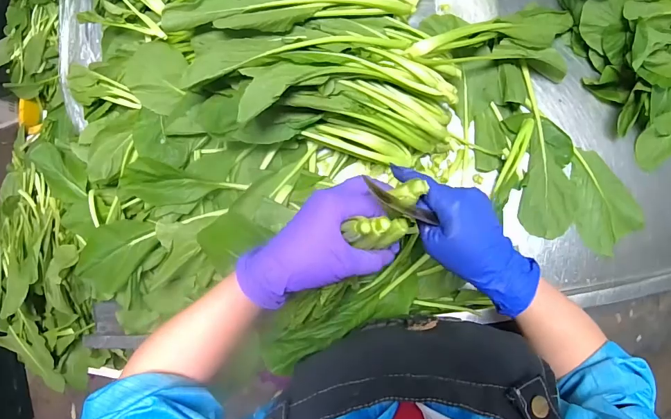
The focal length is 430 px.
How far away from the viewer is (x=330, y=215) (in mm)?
331

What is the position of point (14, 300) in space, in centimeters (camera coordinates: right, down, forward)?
(-61.5, 17.1, 64.4)

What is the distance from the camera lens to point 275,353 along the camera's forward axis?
455mm

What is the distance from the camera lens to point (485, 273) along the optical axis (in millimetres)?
357

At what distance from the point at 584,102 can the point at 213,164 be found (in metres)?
0.549

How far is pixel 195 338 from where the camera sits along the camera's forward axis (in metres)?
0.333

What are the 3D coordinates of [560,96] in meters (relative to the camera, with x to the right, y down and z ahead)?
(0.336, -0.167, 0.550)

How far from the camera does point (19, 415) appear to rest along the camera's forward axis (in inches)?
52.15

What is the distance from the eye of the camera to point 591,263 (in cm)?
52.4

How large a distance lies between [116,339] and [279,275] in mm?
402

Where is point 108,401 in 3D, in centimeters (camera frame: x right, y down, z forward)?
(-17.4, 15.2, 27.7)

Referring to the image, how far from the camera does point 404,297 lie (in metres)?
0.515

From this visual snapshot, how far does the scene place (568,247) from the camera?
53.1 cm

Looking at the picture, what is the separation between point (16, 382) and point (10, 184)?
1.137m

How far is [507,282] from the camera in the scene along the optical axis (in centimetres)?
35.3
